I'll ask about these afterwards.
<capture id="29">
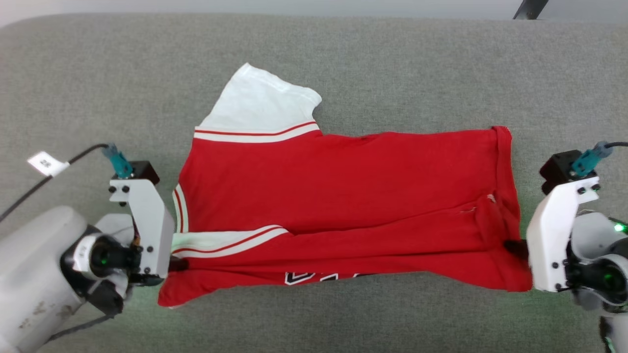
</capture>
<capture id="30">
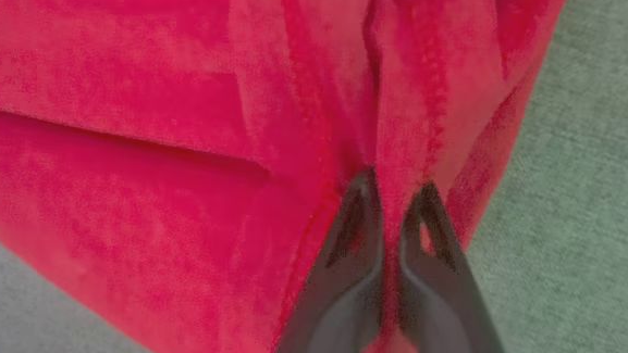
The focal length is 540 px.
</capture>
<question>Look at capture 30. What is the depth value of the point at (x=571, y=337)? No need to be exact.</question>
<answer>0.12 m</answer>
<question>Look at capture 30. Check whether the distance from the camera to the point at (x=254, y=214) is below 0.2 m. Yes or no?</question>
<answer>Yes</answer>
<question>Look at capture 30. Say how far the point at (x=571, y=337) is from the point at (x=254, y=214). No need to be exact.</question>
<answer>0.08 m</answer>
